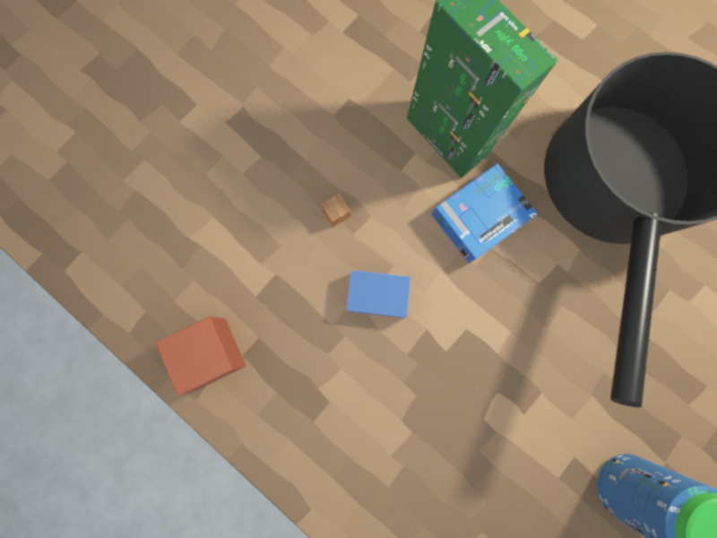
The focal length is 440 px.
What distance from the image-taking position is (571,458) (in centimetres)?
44.8

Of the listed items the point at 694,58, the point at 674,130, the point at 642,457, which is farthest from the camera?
the point at 674,130

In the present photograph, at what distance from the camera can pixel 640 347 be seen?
350 millimetres

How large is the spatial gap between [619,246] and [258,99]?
44.2cm

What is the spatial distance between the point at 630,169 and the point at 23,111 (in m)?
0.696

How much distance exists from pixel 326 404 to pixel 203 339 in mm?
142

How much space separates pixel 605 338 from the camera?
0.468 metres

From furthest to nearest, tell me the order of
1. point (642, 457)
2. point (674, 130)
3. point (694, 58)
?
point (674, 130) > point (642, 457) > point (694, 58)

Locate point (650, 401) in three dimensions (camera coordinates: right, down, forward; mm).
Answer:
(307, 139, 458)

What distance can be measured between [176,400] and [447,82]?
409 mm

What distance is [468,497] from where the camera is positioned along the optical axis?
1.449 ft

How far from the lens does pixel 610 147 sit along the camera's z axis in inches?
19.59

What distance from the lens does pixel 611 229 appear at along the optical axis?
1.460 feet

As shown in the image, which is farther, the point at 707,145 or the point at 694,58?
the point at 707,145

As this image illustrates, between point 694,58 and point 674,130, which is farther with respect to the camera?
point 674,130

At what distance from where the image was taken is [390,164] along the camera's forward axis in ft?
1.625

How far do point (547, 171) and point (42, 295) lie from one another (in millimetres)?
1262

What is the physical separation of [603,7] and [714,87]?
18.0cm

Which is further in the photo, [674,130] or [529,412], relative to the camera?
[674,130]

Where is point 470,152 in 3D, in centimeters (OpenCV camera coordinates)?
(11.2, -11.7, 43.8)

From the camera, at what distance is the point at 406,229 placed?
48.4cm

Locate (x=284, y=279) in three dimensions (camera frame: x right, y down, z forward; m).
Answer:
(-0.080, 0.011, 0.474)

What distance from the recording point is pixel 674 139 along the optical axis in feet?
1.639
